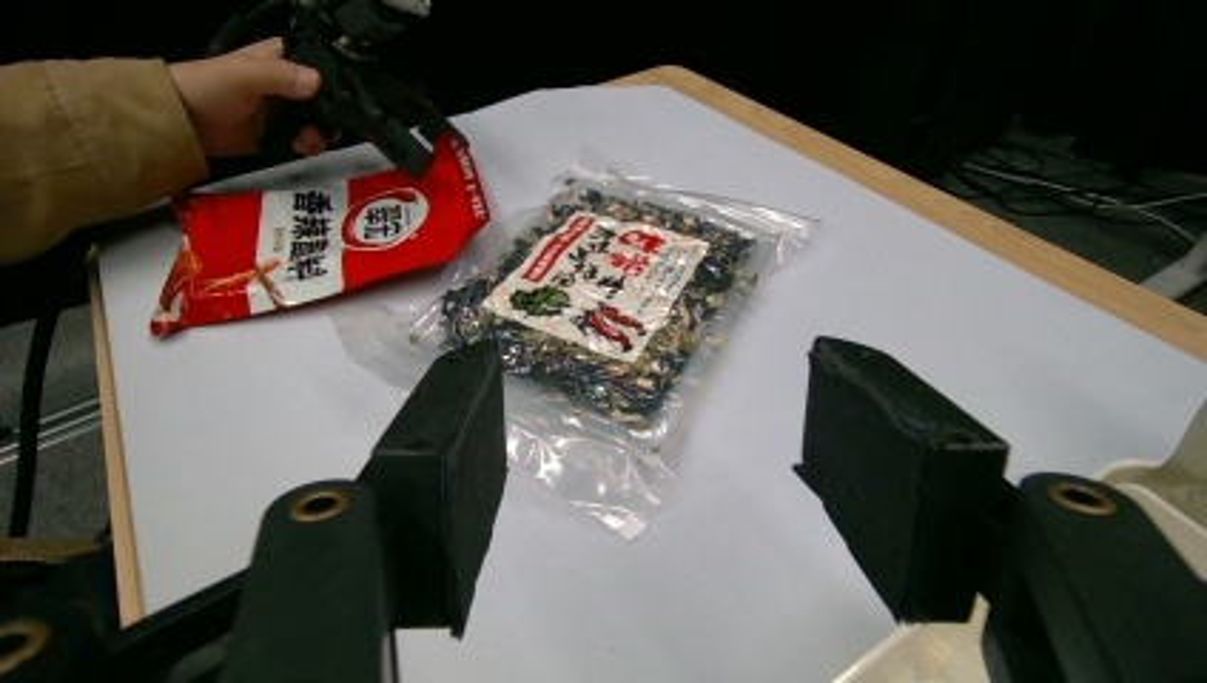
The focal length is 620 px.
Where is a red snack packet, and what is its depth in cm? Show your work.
Pixel: (283, 249)
Endpoints: (175, 266), (482, 194)
Apparent size = √((482 - 175)² + (266 - 194)²) = 315 px
Actual size ≈ 20.4 cm
Distance from the camera = focal length × actual size / apparent size = 620 × 20.4 / 315 = 40.2 cm
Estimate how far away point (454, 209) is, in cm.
43.1
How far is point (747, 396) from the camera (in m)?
0.329
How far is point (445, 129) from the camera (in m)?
0.493
